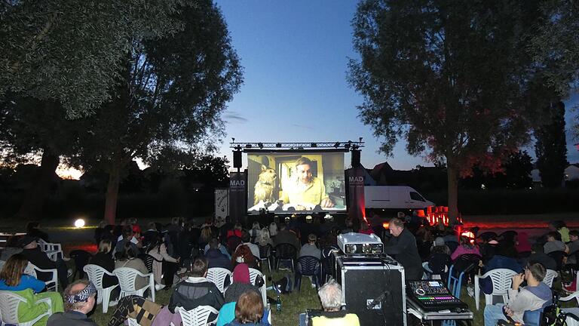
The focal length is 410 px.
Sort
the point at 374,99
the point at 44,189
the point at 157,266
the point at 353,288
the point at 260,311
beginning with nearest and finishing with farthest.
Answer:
1. the point at 260,311
2. the point at 353,288
3. the point at 157,266
4. the point at 374,99
5. the point at 44,189

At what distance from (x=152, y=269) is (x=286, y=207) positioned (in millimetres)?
11340

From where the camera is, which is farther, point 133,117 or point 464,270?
point 133,117

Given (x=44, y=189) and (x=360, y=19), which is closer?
(x=360, y=19)

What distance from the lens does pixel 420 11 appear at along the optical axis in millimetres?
16625

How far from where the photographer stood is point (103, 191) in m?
32.2

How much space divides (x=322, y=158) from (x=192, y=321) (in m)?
15.3

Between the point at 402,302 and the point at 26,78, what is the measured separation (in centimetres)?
634

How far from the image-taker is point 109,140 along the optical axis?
13.4 m

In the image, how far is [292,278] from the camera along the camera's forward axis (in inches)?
342

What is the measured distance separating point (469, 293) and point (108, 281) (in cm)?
596

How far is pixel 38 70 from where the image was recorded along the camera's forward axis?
21.2ft

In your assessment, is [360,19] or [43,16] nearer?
[43,16]

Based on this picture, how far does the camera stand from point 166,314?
3988 millimetres

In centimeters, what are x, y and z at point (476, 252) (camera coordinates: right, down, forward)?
(332, 158, 730)

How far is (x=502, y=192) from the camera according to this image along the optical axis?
30844mm

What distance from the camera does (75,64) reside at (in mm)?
6652

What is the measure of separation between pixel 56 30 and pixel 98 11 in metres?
0.69

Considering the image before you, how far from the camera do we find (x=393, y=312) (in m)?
4.55

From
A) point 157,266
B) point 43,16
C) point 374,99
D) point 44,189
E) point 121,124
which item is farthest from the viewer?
point 44,189

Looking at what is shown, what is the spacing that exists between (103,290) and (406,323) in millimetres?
4542

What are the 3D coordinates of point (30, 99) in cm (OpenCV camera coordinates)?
(-818, -199, 1301)

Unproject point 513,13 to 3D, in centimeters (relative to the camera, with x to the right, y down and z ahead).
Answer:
(814, -545, 1501)
